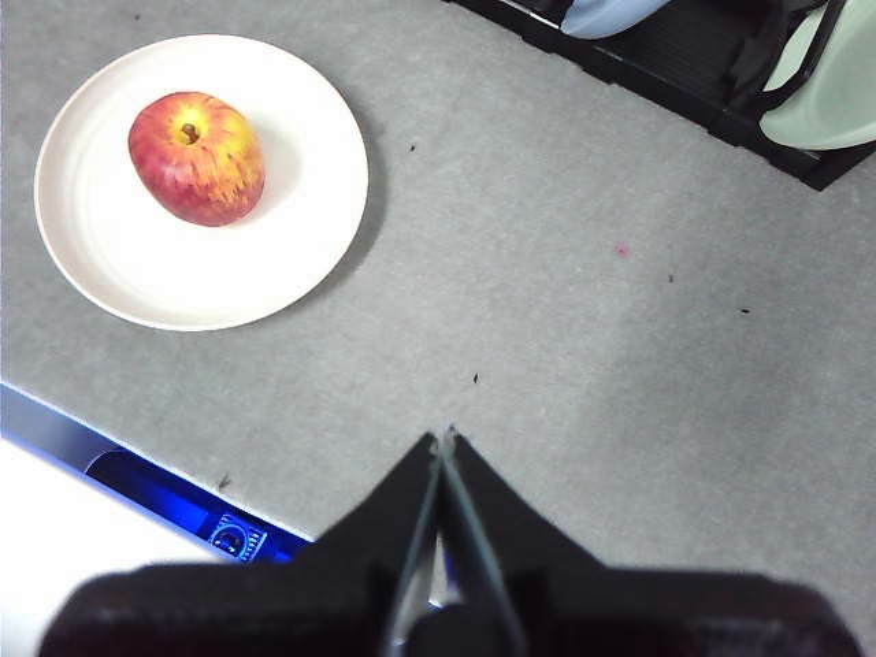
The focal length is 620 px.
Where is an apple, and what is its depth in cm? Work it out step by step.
Location: (193, 147)
Edge pixels: (145, 185), (254, 131)
Size in the image = sqrt((254 - 145)**2 + (185 - 131)**2) = 122 px
True size ~ 6.8 cm
Distance = focal length * true size / size in the image = 620 * 6.8 / 122 = 34.6 cm
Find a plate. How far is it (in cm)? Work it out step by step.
Location: (159, 270)
Edge pixels: (52, 257), (348, 109)
Size in the image = sqrt((348 - 52)**2 + (257 - 109)**2) = 331 px
True size ~ 20.3 cm
Distance = focal length * true size / size in the image = 620 * 20.3 / 331 = 38.0 cm
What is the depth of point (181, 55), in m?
0.411
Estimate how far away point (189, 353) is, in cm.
38.2
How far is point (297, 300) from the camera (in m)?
0.395
